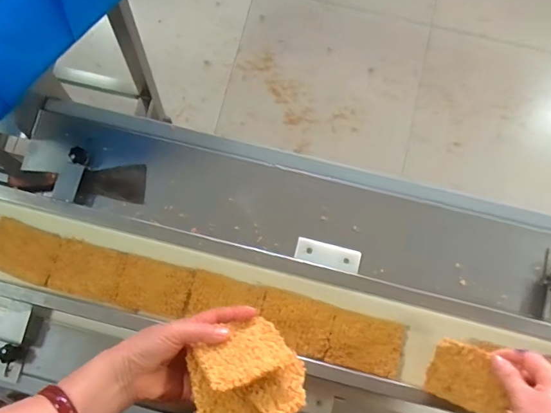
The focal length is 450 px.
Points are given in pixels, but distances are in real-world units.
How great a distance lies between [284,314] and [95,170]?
317 mm

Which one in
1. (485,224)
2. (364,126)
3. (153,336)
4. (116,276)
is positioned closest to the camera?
(153,336)

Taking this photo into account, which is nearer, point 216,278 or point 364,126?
point 216,278

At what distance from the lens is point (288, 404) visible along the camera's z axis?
411mm

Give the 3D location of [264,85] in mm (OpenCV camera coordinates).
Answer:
(-40, -378, 1449)

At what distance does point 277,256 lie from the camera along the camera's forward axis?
583mm

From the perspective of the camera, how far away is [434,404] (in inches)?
21.28

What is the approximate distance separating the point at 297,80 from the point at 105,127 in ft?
3.139

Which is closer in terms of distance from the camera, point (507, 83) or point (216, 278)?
point (216, 278)

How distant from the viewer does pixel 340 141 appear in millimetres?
1433

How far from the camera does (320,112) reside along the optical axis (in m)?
1.451

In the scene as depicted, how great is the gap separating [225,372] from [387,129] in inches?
46.88

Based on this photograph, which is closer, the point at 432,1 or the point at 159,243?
the point at 159,243

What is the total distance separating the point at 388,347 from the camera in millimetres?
558

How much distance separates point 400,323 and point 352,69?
110.5cm

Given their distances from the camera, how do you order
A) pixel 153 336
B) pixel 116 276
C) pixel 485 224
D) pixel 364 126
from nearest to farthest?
pixel 153 336, pixel 116 276, pixel 485 224, pixel 364 126

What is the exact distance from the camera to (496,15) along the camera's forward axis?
1.615 m

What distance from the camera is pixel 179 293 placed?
55.5cm

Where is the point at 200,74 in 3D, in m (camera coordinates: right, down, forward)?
(-0.247, -0.421, 1.466)

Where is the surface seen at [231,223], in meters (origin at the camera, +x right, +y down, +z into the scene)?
(-0.060, 0.023, 0.594)

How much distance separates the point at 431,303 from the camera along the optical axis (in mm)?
588

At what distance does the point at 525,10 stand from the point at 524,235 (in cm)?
130.9

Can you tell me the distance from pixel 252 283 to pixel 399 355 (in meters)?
0.202
